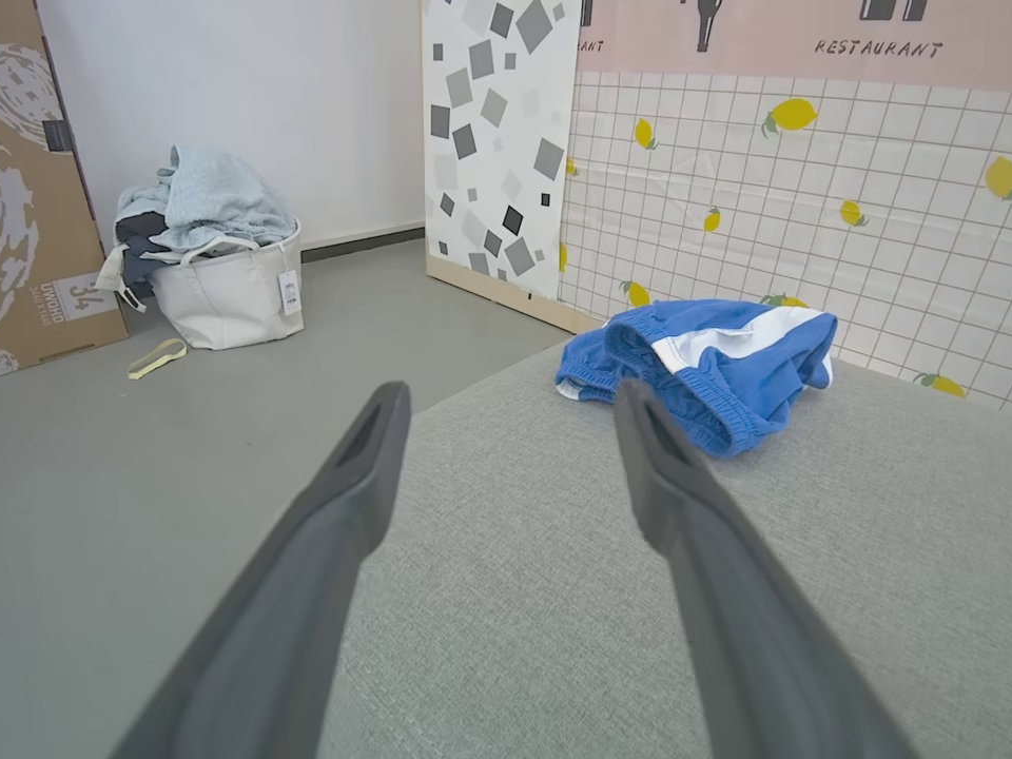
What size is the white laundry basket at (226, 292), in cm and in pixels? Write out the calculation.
True size ≈ 33.6 cm
Edge pixels: (160, 306), (299, 277)
Size in the image = sqrt((299 - 160)^2 + (306 - 277)^2) = 142 px
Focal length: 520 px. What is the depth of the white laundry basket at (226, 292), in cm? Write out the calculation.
Depth = focal length * true size / size in the image = 520 * 33.6 / 142 = 123.0 cm
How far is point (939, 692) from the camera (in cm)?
21.5
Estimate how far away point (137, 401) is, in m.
1.11
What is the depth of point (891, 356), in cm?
89.5
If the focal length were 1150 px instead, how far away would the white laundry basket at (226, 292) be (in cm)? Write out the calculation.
Depth = focal length * true size / size in the image = 1150 * 33.6 / 142 = 272.1 cm
